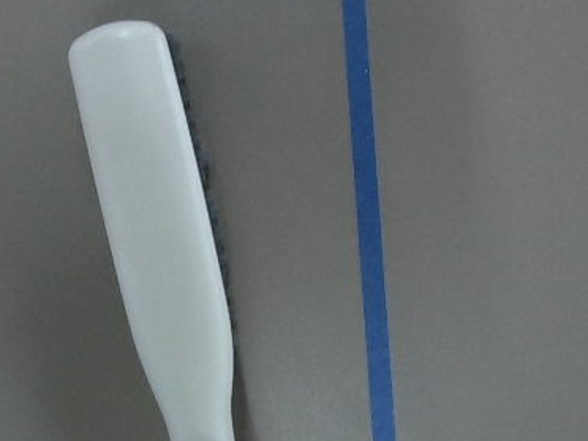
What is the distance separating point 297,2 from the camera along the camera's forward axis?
0.316 metres

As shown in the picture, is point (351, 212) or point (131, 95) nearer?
point (131, 95)

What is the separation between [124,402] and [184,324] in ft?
0.181

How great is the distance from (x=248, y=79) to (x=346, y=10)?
52 mm

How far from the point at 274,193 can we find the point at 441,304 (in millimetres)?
88

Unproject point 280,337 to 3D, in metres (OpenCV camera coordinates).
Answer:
(-0.006, 0.052, 0.330)

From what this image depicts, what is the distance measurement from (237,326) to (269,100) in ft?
0.335

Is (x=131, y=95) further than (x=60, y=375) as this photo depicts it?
No

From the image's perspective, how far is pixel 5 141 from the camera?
1.056 feet

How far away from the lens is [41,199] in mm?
325

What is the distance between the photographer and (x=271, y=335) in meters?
0.330

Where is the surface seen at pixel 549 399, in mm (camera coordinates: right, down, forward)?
(111, 78, 333)

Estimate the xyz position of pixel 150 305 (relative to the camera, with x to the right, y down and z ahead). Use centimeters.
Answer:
(-6.1, 3.6, 30.9)

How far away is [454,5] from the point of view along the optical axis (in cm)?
31.7

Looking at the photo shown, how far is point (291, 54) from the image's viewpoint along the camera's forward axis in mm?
318

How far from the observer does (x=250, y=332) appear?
33.0 cm

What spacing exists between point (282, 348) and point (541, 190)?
0.132m

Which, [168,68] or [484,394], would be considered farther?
[484,394]

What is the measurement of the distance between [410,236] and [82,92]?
0.508ft

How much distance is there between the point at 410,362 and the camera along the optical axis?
1.088ft

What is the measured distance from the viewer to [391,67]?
32.0 cm
